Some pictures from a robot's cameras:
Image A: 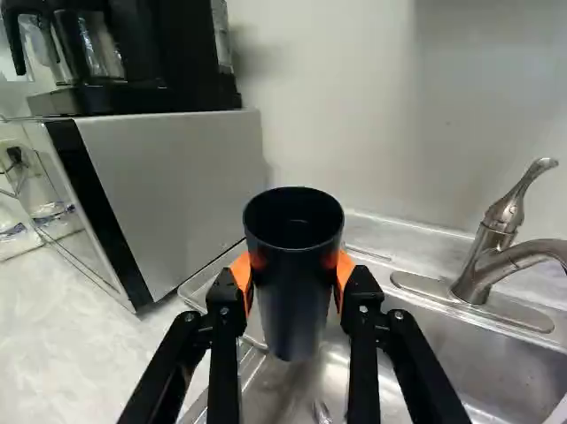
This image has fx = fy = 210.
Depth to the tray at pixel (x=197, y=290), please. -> It's 422 millimeters away.
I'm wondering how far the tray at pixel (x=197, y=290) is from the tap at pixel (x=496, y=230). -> Roughly 528 millimeters in a straight line.
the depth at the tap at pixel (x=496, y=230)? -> The camera is 319 millimeters from the tap at pixel (x=496, y=230).
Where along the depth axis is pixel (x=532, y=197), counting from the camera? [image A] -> Roughly 369 millimeters.
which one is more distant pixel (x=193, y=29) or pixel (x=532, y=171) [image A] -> My answer is pixel (x=193, y=29).
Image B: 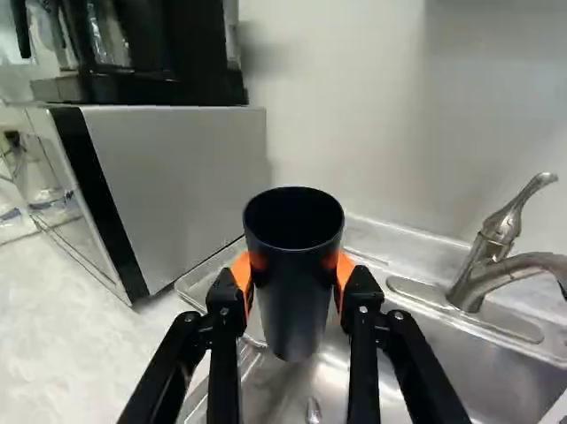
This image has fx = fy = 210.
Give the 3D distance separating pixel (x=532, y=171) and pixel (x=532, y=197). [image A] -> Close to 149 millimeters.
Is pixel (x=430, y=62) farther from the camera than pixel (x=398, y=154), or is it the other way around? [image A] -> Pixel (x=398, y=154), I'd say.
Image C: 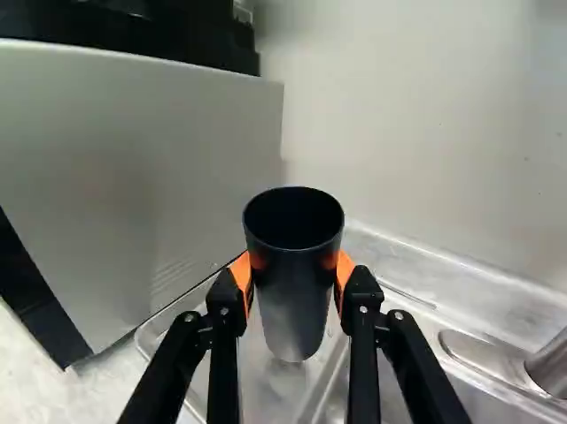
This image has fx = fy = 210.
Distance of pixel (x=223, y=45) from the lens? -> Somewhere near 274 millimeters.
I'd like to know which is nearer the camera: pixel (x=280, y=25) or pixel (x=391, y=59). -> Pixel (x=391, y=59) is in front.
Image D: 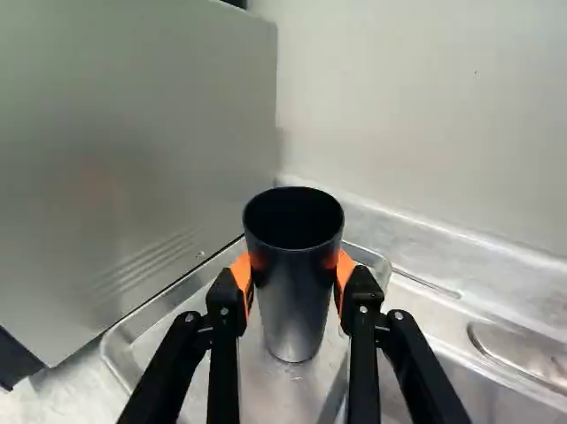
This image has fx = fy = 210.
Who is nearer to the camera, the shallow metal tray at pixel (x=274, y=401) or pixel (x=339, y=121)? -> It looks like the shallow metal tray at pixel (x=274, y=401) is nearer.
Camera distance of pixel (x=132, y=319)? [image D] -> 232 millimeters or so.
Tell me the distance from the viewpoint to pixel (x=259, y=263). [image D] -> The depth is 128 millimeters.
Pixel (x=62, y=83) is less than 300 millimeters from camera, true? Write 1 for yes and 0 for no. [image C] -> 1
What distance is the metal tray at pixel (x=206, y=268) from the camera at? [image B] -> Depth: 450 millimeters.
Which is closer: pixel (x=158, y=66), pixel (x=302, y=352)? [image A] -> Pixel (x=302, y=352), by the look of it.
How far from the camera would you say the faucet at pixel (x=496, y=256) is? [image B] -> The camera is 324 millimeters from the faucet at pixel (x=496, y=256).
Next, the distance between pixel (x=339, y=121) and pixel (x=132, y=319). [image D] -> That's roughly 392 millimeters.
